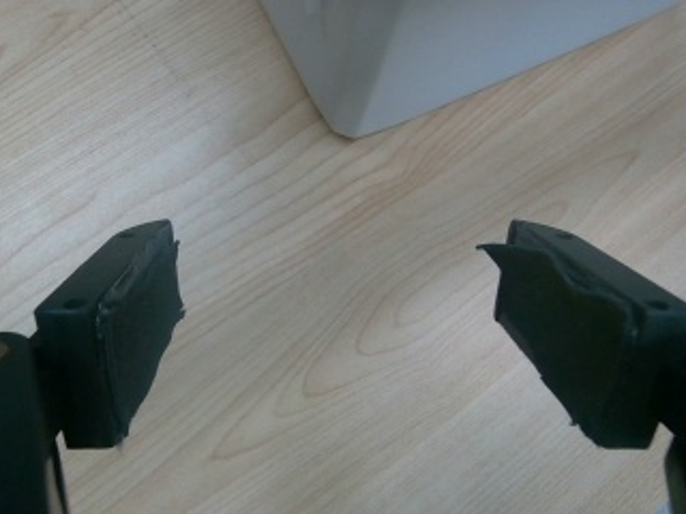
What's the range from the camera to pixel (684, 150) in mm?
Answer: 250 millimeters.
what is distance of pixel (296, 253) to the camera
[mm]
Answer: 214 millimeters.
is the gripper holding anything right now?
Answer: no, it's empty
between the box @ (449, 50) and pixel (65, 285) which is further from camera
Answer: The box @ (449, 50).
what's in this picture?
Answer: a dark two-fingered gripper is open over a light wood-grain surface, with the corner of a pale grey, box-like object at the top.
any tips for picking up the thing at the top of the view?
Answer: only a corner of it is in view, so move the camera to see the whole thing before choosing where to grip it.
